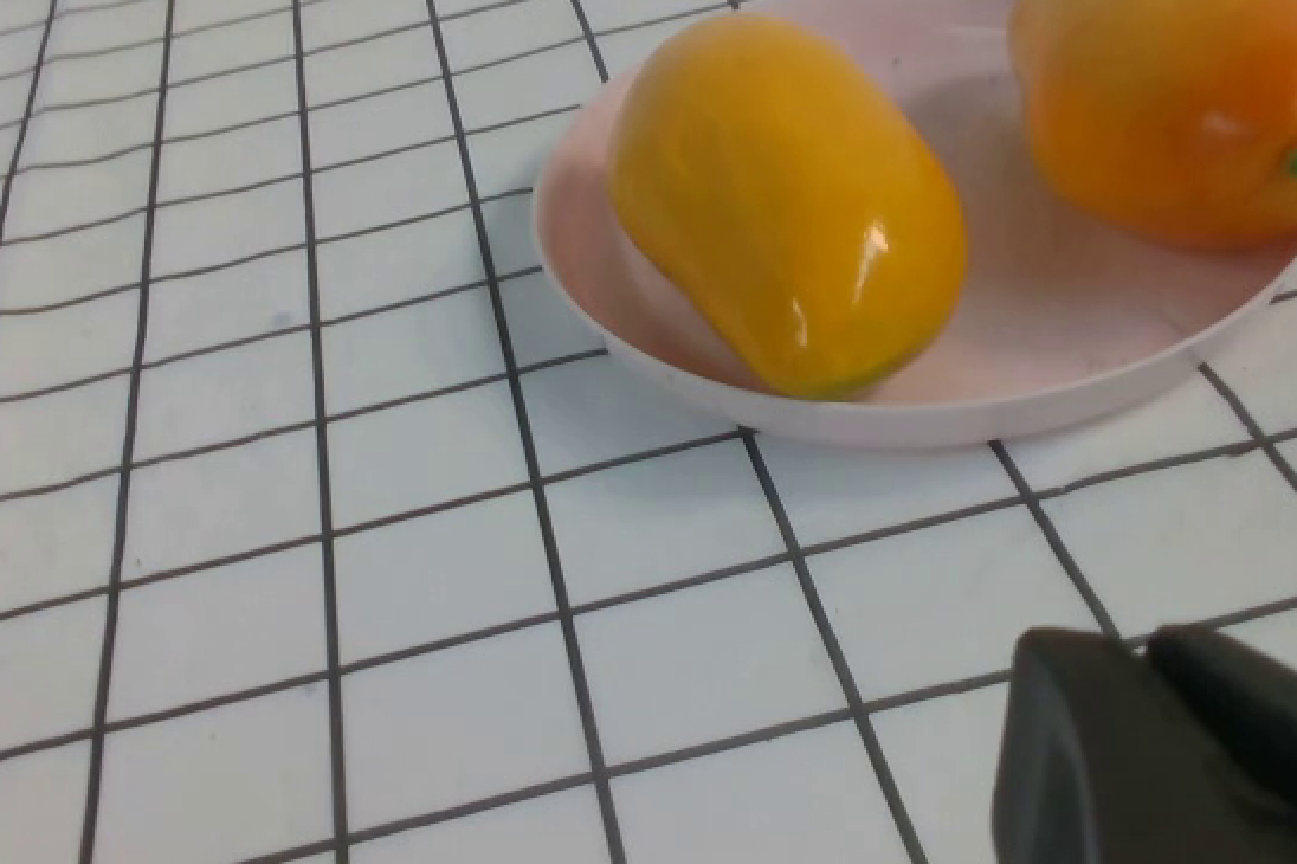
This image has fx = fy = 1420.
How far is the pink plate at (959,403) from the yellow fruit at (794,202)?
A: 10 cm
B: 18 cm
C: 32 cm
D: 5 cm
D

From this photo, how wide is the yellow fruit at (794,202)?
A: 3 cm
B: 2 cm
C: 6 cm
C

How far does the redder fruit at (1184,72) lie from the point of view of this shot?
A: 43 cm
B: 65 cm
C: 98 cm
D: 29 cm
D

